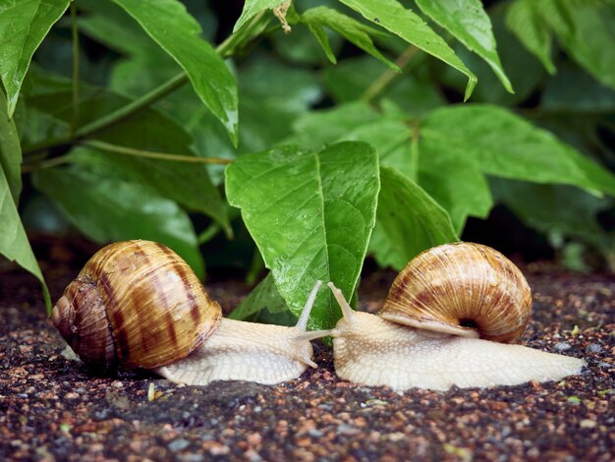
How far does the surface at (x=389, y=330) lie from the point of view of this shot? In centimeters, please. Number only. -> 30.7
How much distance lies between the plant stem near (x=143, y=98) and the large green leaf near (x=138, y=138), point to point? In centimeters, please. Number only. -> 2.0
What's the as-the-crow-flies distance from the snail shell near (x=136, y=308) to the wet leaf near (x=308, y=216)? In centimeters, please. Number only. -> 5.2
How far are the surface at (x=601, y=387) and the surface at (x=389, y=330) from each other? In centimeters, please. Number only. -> 5.8
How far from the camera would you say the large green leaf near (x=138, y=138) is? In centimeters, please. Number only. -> 36.3
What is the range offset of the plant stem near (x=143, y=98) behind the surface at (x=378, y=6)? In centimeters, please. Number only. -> 6.2
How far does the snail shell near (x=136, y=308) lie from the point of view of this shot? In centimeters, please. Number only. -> 29.2
